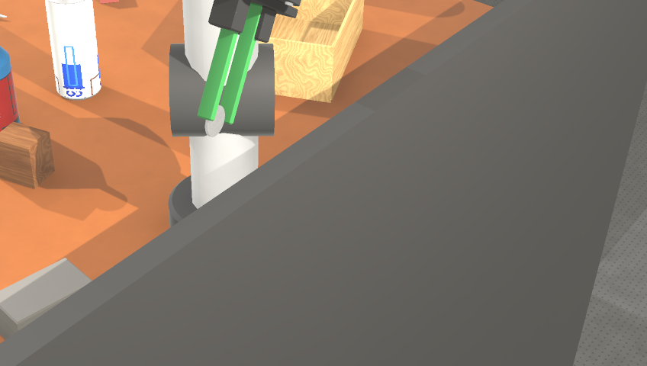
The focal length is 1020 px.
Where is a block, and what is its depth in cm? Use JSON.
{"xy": [25, 155], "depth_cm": 106.0}
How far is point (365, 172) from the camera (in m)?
0.812
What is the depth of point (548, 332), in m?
1.503
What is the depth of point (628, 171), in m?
2.671
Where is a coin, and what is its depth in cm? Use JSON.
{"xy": [215, 123], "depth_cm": 61.4}
